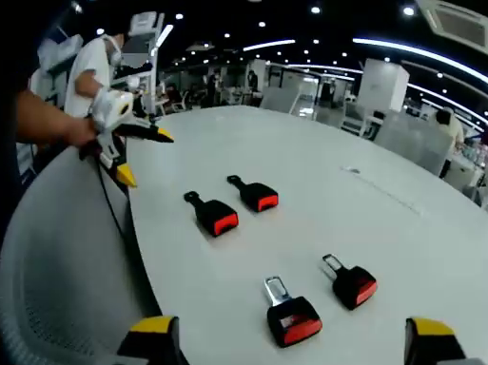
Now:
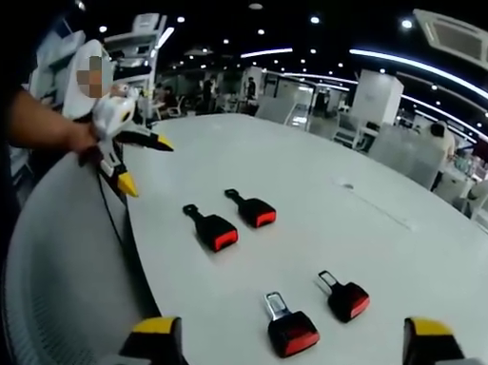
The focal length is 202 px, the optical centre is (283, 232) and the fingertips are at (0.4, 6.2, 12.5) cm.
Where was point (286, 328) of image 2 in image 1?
[286, 315]
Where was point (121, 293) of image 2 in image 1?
[120, 282]
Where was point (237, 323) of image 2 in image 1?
[235, 310]
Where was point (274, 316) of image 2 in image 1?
[274, 301]
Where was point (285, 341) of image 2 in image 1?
[285, 329]
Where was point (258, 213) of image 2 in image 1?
[260, 197]
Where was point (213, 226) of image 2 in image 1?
[213, 211]
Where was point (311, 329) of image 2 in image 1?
[313, 316]
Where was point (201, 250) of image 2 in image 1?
[200, 235]
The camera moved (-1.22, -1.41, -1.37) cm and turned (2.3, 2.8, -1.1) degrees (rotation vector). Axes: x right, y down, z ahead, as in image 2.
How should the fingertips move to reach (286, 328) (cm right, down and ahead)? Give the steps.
Match in image 1: (286, 315)
Lens distortion: small
Without the rotation = (286, 315) rotated by (-2.3, -2.8, 1.1) degrees = (274, 325)
Parallax in x = 274 − 286 = -12 px
Pixels from centre = 274 − 283 = -9 px
Depth = (focal length × move right − pixels from centre × move ahead) ÷ parallax = (202 × (-1.22) − (-9) × (-1.37)) ÷ (-12) = (-246.44 − 12.33) ÷ (-12) = -258.77 ÷ (-12) = 21.6 cm
Right of the camera ≈ 0.4 cm
Down from the camera ≈ 11.3 cm
Offset = (right, down, depth) − fingertips = (0.4, 11.3, 21.6) − (0.4, 6.2, 12.5) = (0.0, 5.1, 9.1) cm
Between the fingers? no
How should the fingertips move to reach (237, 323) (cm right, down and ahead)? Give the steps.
Match in image 1: (235, 310)
Lens distortion: small
Without the rotation = (235, 310) rotated by (-2.3, -2.8, 1.1) degrees = (222, 320)
Parallax in x = 222 − 237 = -15 px
Pixels from centre = 222 − 283 = -61 px
Depth = (focal length × move right − pixels from centre × move ahead) ÷ parallax = (202 × (-1.22) − (-61) × (-1.37)) ÷ (-15) = (-246.44 − 83.57) ÷ (-15) = -330.01 ÷ (-15) = 22.0 cm
Right of the camera ≈ -5.5 cm
Down from the camera ≈ 10.9 cm
Offset = (right, down, depth) − fingertips = (-5.5, 10.9, 22.0) − (0.4, 6.2, 12.5) = (-5.9, 4.7, 9.5) cm
Between the fingers? no
